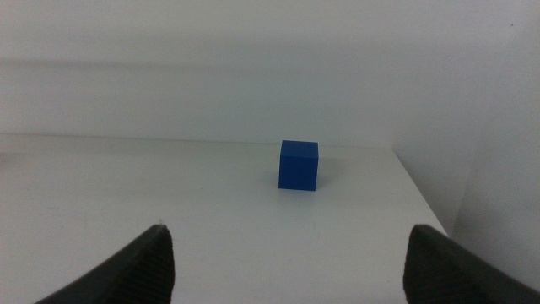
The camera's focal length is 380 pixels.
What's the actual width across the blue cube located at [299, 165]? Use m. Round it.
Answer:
0.05 m
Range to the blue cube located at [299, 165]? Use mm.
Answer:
498 mm
